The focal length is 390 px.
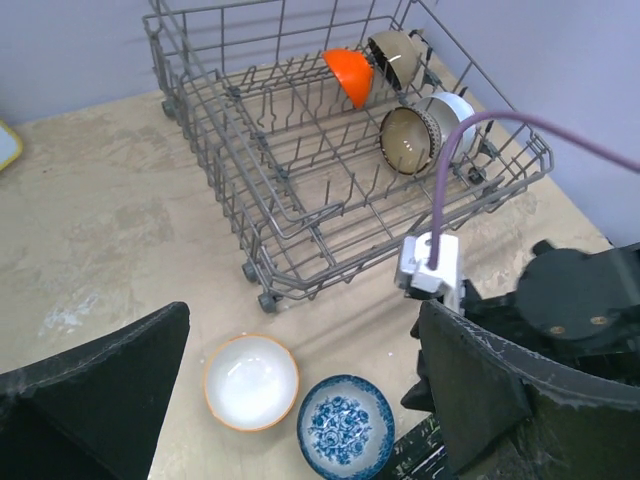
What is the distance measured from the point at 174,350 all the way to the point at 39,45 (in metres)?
0.629

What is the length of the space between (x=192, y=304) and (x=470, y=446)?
49.6cm

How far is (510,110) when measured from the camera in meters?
0.864

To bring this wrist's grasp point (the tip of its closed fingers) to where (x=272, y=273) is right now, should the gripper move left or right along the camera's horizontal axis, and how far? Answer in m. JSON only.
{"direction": "left", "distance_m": 0.051}

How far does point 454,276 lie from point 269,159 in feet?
1.442

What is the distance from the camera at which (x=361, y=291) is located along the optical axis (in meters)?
0.604

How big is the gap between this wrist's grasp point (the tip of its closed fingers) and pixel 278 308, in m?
0.426

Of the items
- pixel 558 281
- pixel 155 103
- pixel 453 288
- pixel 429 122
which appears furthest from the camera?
pixel 155 103

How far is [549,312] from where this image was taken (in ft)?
0.772

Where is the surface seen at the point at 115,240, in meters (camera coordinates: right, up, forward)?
(-0.304, 0.004, 0.560)

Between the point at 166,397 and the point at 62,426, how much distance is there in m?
0.053

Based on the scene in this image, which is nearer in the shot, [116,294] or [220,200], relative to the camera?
[116,294]

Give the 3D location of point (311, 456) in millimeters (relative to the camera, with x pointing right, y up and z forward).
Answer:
(-16, -249, 451)

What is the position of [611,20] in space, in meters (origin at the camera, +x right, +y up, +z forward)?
(0.487, 0.379, 0.656)

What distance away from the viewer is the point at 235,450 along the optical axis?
47.2 cm

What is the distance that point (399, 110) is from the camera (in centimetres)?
63.0

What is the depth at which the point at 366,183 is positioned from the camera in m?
0.687

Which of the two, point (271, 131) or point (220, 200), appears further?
point (271, 131)

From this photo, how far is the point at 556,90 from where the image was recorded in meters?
0.771

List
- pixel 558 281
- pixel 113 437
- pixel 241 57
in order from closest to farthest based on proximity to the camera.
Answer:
1. pixel 113 437
2. pixel 558 281
3. pixel 241 57

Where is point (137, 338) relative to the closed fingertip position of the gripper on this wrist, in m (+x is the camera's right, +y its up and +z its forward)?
(-0.043, -0.001, -0.042)

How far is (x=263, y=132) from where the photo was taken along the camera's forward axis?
0.678 metres

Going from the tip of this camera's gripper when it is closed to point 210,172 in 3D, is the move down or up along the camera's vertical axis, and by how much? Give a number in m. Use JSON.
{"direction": "up", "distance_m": 0.140}

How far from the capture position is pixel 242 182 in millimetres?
649

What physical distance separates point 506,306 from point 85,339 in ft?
1.619

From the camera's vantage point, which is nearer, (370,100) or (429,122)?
(429,122)

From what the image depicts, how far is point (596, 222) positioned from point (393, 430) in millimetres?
651
